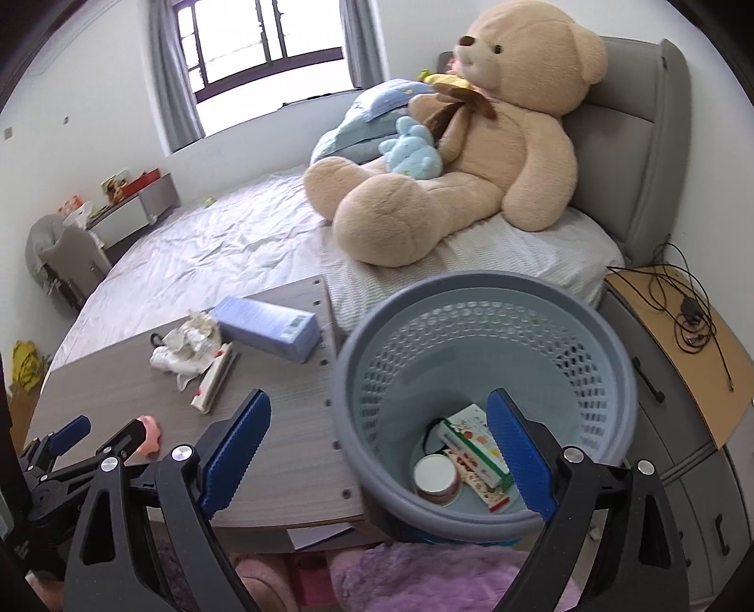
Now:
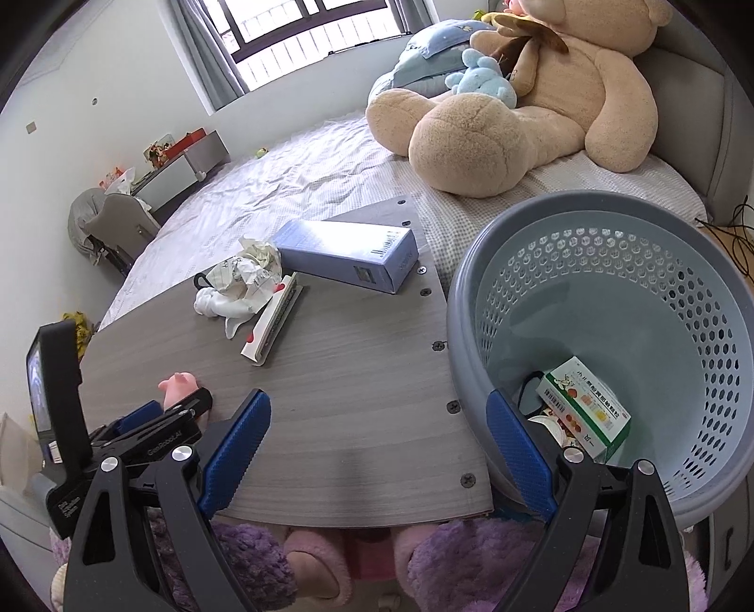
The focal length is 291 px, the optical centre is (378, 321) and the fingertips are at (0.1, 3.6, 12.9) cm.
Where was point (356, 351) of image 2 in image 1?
[273, 405]
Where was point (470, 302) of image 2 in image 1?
[348, 373]
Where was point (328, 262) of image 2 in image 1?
[254, 337]
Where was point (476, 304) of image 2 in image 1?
[357, 373]
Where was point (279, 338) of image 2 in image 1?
[220, 392]
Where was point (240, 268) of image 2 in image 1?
[189, 336]
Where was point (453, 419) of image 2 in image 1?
[336, 453]
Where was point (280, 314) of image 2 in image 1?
[220, 374]
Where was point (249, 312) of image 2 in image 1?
[196, 371]
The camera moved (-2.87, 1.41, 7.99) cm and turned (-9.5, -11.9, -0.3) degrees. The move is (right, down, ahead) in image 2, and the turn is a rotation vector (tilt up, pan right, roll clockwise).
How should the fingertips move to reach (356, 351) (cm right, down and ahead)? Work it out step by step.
Same point in image 1: (273, 405)
Lens distortion: too large to triangulate
Estimated depth ~ 19.9 cm
Right of the camera = (x - centre x) * depth / focal length = (356 - 378) * 19.9 / 291 = -1.5 cm
Down from the camera = (y - centre y) * depth / focal length = (351 - 321) * 19.9 / 291 = 2.1 cm
From the fingertips = (right, down, depth) - fingertips = (-1.5, 2.1, 19.9) - (0.1, 3.6, 12.9) = (-1.6, -1.5, 7.0) cm
If I closed now, would that point be between the fingertips? no
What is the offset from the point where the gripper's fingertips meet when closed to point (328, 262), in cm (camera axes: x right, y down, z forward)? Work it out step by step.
Same point in image 1: (254, 337)
Lens distortion: too large to triangulate
Estimated depth ~ 23.2 cm
Right of the camera = (x - centre x) * depth / focal length = (328 - 378) * 23.2 / 291 = -4.0 cm
Down from the camera = (y - centre y) * depth / focal length = (262 - 321) * 23.2 / 291 = -4.7 cm
From the fingertips = (right, down, depth) - fingertips = (-4.0, -4.7, 23.2) - (0.1, 3.6, 12.9) = (-4.1, -8.3, 10.3) cm
If I closed now, would that point be between the fingertips? no
